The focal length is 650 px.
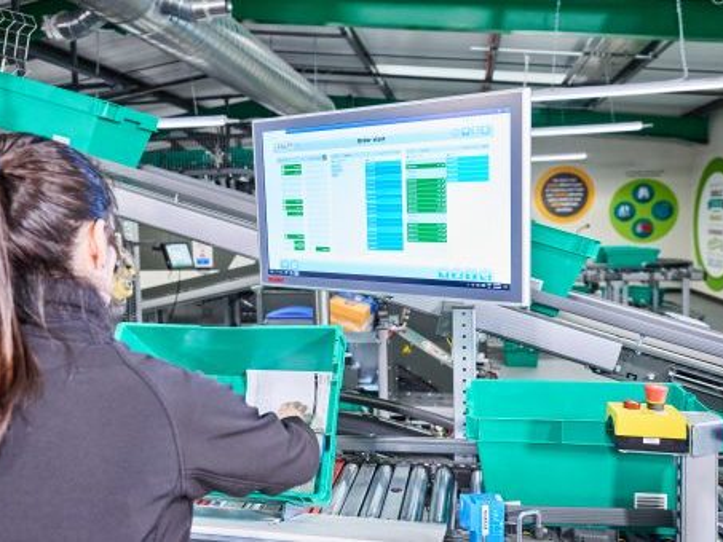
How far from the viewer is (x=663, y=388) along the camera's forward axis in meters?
1.03

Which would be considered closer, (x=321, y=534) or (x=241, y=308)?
(x=321, y=534)

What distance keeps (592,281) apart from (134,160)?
5.34 meters

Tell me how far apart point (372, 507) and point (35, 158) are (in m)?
0.82

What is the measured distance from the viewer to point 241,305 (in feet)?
14.8

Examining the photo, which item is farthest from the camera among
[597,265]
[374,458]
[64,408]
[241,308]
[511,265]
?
[597,265]

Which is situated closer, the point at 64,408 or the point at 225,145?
the point at 64,408

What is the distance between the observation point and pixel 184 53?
4.19m

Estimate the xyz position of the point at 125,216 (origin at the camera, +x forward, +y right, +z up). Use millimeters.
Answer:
(1883, -698, 162)

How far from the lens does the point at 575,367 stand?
5.41m

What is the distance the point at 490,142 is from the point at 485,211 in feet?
0.41

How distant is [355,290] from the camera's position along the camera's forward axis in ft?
4.70

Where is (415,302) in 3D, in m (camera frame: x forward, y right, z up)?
(1.43, 0.12, -0.07)

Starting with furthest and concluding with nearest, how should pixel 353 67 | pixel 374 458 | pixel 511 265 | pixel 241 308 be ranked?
pixel 353 67 → pixel 241 308 → pixel 374 458 → pixel 511 265

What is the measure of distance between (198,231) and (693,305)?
945 centimetres

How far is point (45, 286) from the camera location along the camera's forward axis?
71cm

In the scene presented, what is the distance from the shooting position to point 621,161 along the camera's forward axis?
10944 millimetres

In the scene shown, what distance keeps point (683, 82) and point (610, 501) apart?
11.0 feet

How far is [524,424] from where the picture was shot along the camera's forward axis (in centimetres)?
112

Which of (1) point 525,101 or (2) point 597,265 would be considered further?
(2) point 597,265

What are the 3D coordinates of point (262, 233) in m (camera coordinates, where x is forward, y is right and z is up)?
(1.58, -0.24, 0.09)

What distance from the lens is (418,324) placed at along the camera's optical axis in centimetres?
369

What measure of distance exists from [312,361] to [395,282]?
0.25 meters
